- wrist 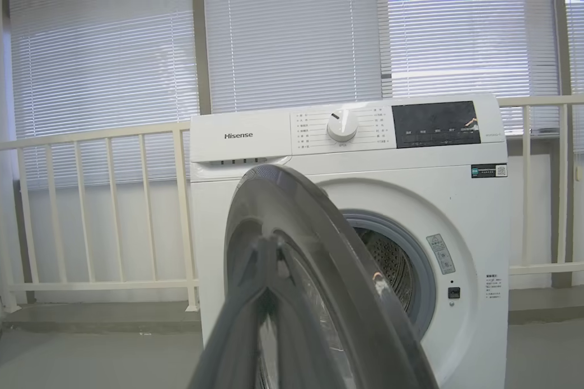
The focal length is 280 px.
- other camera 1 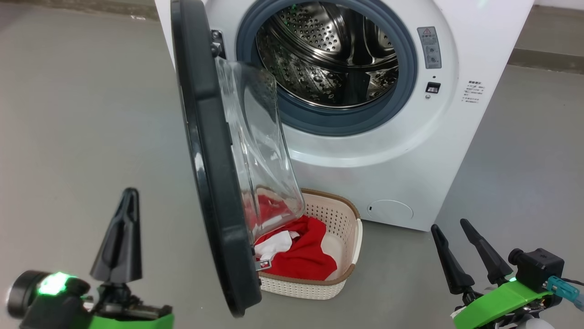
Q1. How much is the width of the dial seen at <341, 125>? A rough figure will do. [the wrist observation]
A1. Around 5 cm across.

